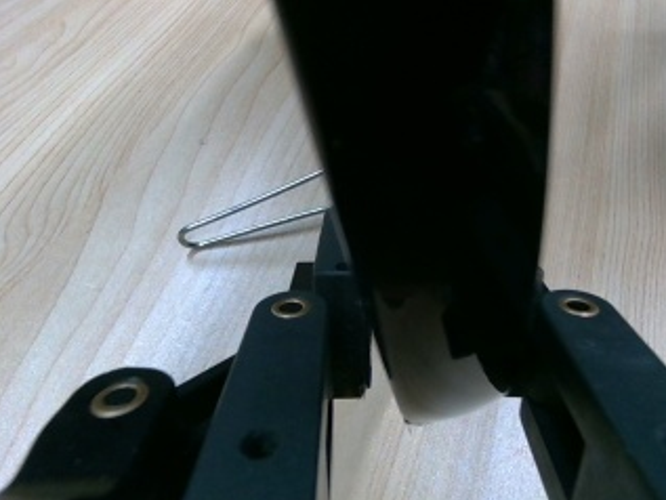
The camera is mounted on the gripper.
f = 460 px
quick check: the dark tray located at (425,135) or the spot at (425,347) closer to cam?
The dark tray located at (425,135)
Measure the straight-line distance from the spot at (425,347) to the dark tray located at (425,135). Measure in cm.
Roughly 3.6 cm
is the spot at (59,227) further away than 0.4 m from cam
No
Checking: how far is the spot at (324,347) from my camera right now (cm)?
Roughly 6.9 cm
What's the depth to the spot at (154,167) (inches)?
Roughly 8.2 in
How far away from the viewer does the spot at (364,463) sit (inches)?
Roughly 5.5 in
